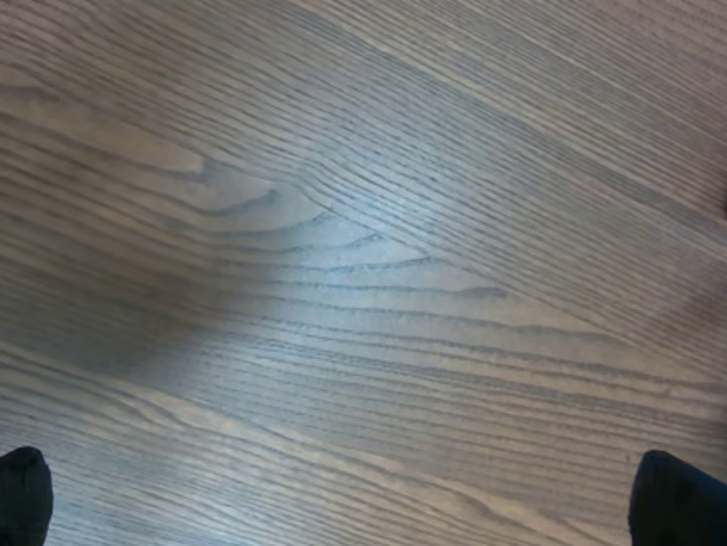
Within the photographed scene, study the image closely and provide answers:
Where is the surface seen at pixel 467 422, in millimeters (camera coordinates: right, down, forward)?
(63, 91, 336)

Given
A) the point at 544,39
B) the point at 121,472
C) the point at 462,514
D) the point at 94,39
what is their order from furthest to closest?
the point at 462,514
the point at 544,39
the point at 121,472
the point at 94,39

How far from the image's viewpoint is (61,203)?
264 mm

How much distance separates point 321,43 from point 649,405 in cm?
30.6

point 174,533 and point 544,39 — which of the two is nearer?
point 174,533

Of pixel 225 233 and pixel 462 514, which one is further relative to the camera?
pixel 462 514

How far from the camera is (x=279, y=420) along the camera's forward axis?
0.30 metres

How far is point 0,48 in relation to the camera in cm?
25.0

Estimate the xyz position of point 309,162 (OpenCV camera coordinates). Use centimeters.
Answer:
(-2.9, -5.9, 29.4)

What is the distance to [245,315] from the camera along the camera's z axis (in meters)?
0.29

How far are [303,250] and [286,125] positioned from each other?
6.6 cm

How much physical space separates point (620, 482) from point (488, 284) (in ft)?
0.56

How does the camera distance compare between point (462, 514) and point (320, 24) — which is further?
point (462, 514)

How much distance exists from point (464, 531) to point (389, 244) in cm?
18.8

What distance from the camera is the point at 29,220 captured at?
26.1 centimetres

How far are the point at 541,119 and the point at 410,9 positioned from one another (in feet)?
0.32

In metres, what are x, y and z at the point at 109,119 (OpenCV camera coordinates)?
(-0.125, -0.075, 0.266)

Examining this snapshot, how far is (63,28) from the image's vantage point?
10.08 inches

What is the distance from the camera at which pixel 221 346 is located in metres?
0.29

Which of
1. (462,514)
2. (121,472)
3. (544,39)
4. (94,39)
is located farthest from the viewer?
(462,514)

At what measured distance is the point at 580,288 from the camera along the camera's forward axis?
34.6 centimetres

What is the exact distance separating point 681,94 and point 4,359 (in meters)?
0.41

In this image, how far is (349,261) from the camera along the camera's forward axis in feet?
1.00
